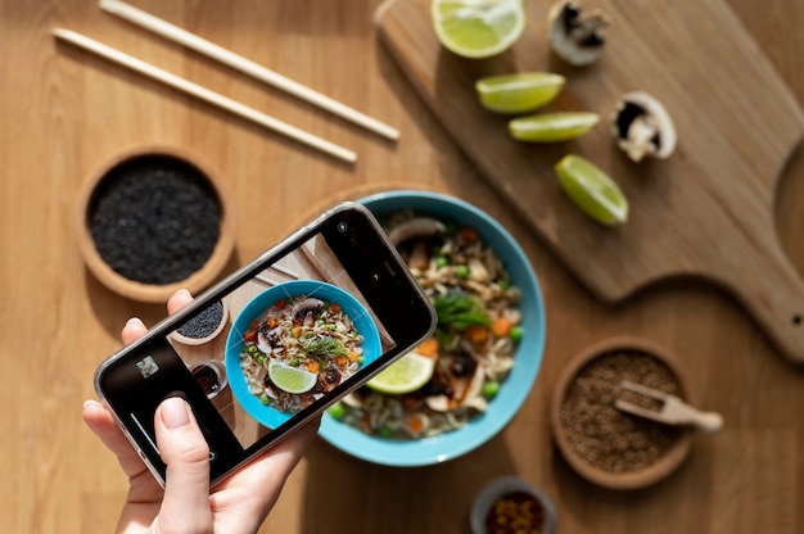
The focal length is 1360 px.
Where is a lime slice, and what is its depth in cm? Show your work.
Position in the image: (552, 126)
Endpoints: (509, 131), (599, 121)
Size in pixels = sqrt((599 - 509)^2 + (131 - 121)^2) = 91 px
True size: about 6.1 cm
Distance = focal length * true size / size in pixels = 1360 * 6.1 / 91 = 91.2 cm
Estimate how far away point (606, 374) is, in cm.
94.2
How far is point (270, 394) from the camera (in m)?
0.784
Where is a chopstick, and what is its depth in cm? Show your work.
Position in the image: (206, 95)
Endpoints: (54, 28), (355, 159)
Size in pixels = sqrt((355 - 54)^2 + (159 - 28)^2) = 328 px
True size: about 22.0 cm
Distance = focal length * true size / size in pixels = 1360 * 22.0 / 328 = 91.2 cm
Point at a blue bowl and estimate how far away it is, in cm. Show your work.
Position in the image: (513, 380)
Endpoints: (430, 462), (489, 216)
Size in pixels = sqrt((489 - 430)^2 + (462 - 216)^2) = 253 px
True size: about 16.8 cm
Distance = focal length * true size / size in pixels = 1360 * 16.8 / 253 = 90.3 cm
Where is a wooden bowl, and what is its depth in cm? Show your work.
Position in the image: (167, 166)
Endpoints: (147, 146), (163, 301)
Size in pixels = sqrt((163 - 147)^2 + (301 - 146)^2) = 156 px
True size: about 10.1 cm
Distance = focal length * true size / size in pixels = 1360 * 10.1 / 156 = 88.1 cm
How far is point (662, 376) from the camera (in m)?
0.946
